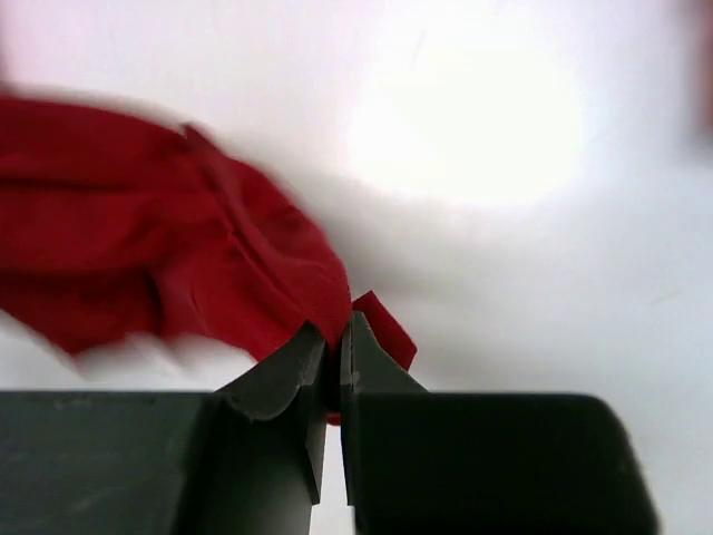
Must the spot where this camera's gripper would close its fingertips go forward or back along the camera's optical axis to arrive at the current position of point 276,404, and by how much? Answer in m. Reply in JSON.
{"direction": "back", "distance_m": 0.077}

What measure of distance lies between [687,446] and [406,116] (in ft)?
1.14

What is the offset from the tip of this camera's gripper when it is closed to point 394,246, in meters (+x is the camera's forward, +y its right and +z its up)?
(0.247, 0.041, 0.041)

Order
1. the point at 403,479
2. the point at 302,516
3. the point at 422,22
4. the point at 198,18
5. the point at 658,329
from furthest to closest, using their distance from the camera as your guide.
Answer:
the point at 198,18, the point at 422,22, the point at 658,329, the point at 302,516, the point at 403,479

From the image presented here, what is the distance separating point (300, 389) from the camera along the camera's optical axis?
80 millimetres

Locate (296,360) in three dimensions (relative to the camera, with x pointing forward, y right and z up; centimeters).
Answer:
(9.7, -1.3, -1.9)

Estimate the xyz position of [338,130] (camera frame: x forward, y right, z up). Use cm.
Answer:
(41.4, -1.8, 13.6)

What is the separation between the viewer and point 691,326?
32.4 cm

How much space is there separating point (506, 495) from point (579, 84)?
39.8 cm

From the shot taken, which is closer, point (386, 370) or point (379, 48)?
point (386, 370)

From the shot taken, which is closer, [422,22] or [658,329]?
[658,329]

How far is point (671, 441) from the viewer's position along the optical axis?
32.8 cm

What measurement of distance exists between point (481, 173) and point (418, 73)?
0.359ft

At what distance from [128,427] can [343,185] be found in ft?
1.28

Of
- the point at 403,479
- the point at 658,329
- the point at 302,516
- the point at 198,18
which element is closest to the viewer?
the point at 403,479

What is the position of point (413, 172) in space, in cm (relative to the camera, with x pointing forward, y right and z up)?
(39.1, 5.1, 9.1)

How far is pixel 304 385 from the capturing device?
8.2 cm

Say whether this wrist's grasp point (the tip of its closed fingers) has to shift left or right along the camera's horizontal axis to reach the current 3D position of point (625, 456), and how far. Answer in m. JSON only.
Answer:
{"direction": "right", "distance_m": 0.026}

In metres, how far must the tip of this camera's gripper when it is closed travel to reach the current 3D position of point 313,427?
0.06

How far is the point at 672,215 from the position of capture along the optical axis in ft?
1.07

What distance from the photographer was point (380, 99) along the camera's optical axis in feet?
1.32

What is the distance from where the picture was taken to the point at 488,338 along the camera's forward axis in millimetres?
370

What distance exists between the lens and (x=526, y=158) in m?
0.36

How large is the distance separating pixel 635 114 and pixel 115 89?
53.5 centimetres

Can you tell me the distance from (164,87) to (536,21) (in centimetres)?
38.4

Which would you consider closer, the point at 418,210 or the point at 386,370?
the point at 386,370

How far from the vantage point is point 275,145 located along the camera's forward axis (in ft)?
1.43
